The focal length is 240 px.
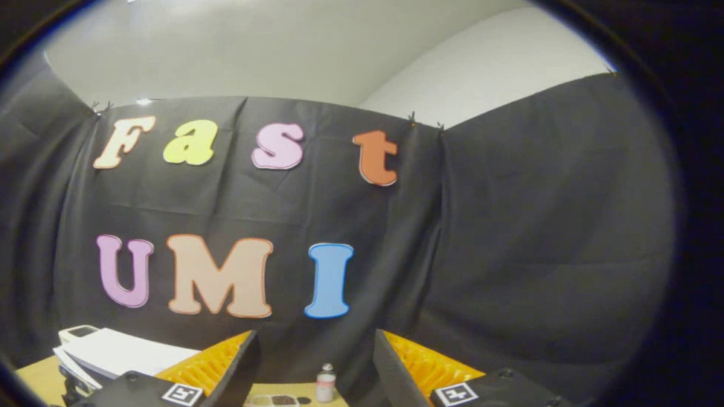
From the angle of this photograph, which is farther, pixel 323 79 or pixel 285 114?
pixel 323 79

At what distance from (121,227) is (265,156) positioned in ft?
2.10

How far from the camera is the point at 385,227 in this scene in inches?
35.35

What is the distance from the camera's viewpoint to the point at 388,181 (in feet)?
3.08

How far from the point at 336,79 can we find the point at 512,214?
2006 mm

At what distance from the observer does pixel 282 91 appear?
2110mm

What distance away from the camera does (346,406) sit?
19.93 inches

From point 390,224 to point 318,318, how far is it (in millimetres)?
473

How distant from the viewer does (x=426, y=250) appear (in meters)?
0.92

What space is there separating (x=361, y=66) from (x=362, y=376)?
2.41 m

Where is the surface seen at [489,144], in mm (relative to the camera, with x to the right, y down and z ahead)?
(520, -280, 843)

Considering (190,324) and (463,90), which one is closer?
(190,324)

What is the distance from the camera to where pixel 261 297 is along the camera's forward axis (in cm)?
66.5

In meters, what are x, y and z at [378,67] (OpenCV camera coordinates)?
(0.203, -1.369, 1.789)

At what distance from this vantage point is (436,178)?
1011 mm

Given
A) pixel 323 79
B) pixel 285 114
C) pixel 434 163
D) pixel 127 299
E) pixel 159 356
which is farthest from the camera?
pixel 323 79

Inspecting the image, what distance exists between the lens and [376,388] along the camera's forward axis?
2.376 ft

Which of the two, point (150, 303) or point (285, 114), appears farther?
point (285, 114)

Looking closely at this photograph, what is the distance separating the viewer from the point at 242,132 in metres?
0.81

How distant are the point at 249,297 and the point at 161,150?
0.72 metres

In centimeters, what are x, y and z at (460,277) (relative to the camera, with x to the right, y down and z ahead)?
(36.7, 28.3, 77.0)

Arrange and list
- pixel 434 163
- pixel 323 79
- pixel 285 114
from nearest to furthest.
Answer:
pixel 285 114 < pixel 434 163 < pixel 323 79

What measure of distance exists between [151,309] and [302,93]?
238.7cm
